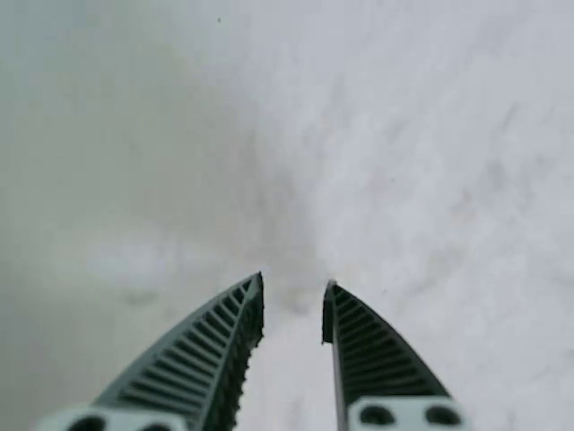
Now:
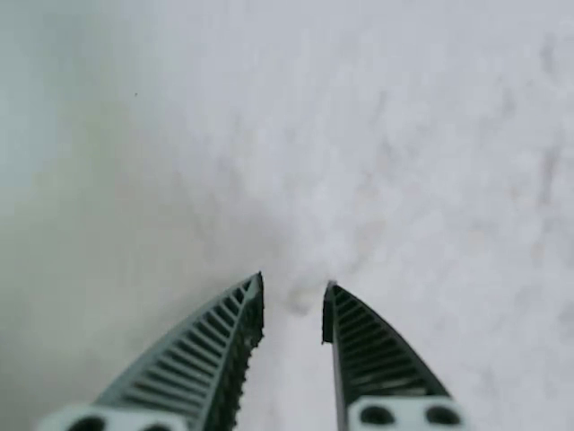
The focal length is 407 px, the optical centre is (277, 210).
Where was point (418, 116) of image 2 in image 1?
[546, 148]
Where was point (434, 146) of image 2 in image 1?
[550, 186]
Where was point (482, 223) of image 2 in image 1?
[564, 276]
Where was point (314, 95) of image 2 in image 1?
[442, 91]
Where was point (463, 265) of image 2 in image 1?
[529, 312]
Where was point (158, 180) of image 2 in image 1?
[232, 144]
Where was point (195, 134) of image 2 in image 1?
[290, 100]
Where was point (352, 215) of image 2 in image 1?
[439, 237]
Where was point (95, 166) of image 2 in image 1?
[158, 106]
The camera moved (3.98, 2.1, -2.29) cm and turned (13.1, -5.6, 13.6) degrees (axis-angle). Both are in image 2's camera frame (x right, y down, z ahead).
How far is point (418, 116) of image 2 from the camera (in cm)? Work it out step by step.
Match in image 1: (546, 148)
Lens distortion: small
Without the rotation = (546, 148) rotated by (-13.1, 5.6, -13.6) degrees = (586, 171)
Disparity in x = 586 − 418 = 168 px
Pixels from centre = 586 − 277 = 309 px
Depth = (focal length × move right − pixels from centre × move ahead) / disparity = (407 × 3.98 − 309 × (-2.29)) / 168 = (1619.86 − (-707.61)) / 168 = 2327.47 / 168 = 13.9 cm
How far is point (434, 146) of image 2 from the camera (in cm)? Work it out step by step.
Match in image 1: (550, 186)
Lens distortion: small
Without the rotation = (550, 186) rotated by (-13.1, 5.6, -13.6) degrees = (606, 207)
Disparity in x = 606 − 434 = 172 px
Pixels from centre = 606 − 277 = 329 px
Depth = (focal length × move right − pixels from centre × move ahead) / disparity = (407 × 3.98 − 329 × (-2.29)) / 172 = (1619.86 − (-753.41)) / 172 = 2373.27 / 172 = 13.8 cm
